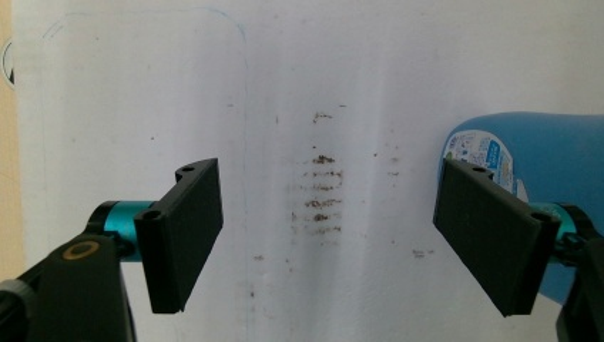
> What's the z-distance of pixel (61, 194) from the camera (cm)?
26
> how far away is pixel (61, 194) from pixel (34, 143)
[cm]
5
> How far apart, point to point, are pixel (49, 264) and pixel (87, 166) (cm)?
24
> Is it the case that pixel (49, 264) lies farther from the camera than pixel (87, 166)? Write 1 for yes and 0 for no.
0
